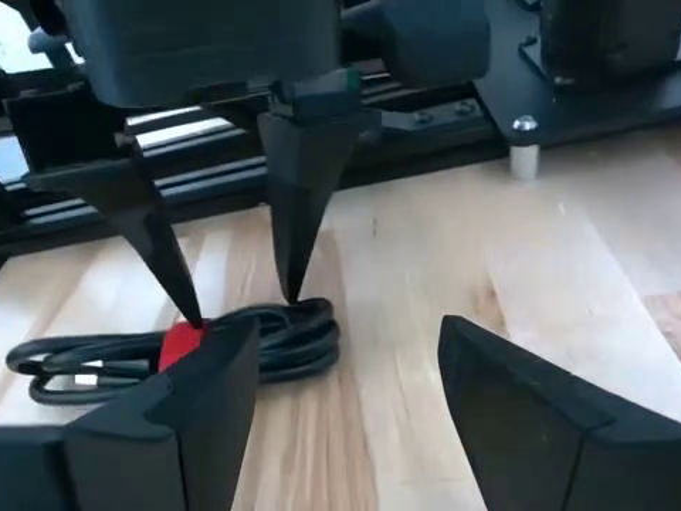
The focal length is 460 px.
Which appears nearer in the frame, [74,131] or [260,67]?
[260,67]

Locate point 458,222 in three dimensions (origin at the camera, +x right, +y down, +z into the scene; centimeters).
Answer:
(5.1, -1.5, 20.7)

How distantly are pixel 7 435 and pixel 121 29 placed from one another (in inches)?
2.58

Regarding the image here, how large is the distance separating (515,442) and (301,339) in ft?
0.32

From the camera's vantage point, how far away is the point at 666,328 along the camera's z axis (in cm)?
14.8

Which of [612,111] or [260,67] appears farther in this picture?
[612,111]

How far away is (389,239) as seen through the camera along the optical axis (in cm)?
20.9

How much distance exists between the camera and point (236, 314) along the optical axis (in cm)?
18.1

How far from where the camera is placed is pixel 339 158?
162 millimetres

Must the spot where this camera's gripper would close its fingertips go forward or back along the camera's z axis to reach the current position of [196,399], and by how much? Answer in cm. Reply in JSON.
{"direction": "back", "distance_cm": 4.5}

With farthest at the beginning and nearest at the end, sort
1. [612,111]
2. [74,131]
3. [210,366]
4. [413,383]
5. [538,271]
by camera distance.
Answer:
1. [612,111]
2. [538,271]
3. [413,383]
4. [74,131]
5. [210,366]

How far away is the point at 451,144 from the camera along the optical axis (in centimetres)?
23.4

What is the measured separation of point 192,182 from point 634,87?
0.731ft

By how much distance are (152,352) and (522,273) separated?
142mm

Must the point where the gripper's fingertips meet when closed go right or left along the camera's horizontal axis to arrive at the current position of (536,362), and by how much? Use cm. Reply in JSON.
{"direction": "right", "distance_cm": 3.1}

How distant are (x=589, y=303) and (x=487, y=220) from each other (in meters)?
0.06

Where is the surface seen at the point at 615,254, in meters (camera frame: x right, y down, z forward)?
(0.099, 0.000, 0.174)

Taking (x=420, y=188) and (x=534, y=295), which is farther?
(x=420, y=188)

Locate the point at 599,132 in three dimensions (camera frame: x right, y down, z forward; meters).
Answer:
(0.111, -0.053, 0.206)

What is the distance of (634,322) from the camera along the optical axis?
15.2cm

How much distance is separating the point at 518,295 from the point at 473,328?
0.260 feet

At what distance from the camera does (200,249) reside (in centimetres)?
23.8

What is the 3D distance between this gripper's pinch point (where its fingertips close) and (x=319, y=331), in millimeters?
60

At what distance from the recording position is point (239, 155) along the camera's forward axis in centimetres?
27.5

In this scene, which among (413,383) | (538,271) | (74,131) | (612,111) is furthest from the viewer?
(612,111)

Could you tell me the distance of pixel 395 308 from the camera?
0.18 metres

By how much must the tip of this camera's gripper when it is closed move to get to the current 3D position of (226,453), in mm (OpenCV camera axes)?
(-22, 15, -33)
